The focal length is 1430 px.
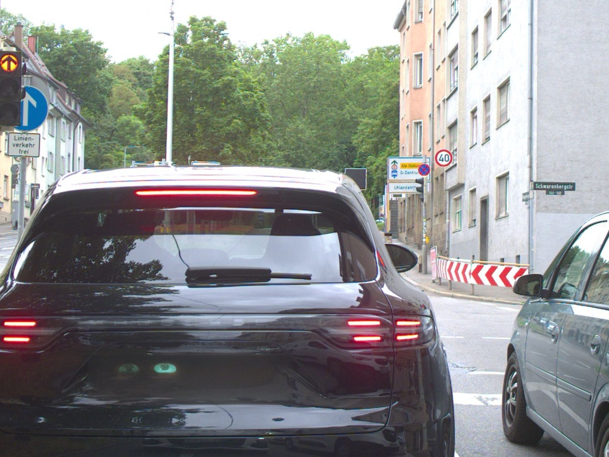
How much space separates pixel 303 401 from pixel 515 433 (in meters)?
4.70

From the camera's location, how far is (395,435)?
496 cm

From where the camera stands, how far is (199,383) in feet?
16.1

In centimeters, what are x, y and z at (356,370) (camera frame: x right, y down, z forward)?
(18, 50, 512)

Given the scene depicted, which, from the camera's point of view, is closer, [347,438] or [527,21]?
[347,438]

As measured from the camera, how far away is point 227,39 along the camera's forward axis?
62572mm

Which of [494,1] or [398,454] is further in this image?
[494,1]

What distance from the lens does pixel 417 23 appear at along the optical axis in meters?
75.6

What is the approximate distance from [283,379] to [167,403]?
1.34 ft

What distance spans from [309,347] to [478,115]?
4588cm

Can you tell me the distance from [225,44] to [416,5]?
1322cm

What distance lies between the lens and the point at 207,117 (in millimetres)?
61394

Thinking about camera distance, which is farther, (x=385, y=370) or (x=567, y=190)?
(x=567, y=190)

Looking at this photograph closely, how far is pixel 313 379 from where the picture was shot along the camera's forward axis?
4.96 metres

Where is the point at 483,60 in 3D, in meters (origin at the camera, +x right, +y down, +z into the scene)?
(6.14, -5.72, 49.15)

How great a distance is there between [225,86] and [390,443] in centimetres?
5654

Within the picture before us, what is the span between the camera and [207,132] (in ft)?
203

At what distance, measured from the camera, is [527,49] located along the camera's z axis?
40174 mm

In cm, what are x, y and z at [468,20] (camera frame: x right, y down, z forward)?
(594, -749, 5198)

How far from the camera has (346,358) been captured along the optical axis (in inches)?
192

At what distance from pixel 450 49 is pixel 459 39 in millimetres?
5444

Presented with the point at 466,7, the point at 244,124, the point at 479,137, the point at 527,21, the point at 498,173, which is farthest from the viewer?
the point at 244,124

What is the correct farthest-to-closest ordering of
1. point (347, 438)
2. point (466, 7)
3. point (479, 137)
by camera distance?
point (466, 7) > point (479, 137) > point (347, 438)
